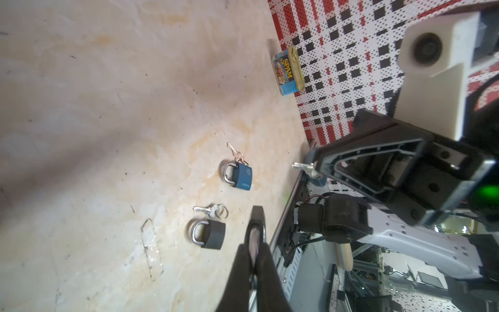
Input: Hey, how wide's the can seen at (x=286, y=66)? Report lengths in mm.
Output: roughly 64 mm
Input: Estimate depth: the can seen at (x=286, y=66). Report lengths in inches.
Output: roughly 16.6 in
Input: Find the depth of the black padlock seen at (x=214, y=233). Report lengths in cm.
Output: roughly 22.4 cm
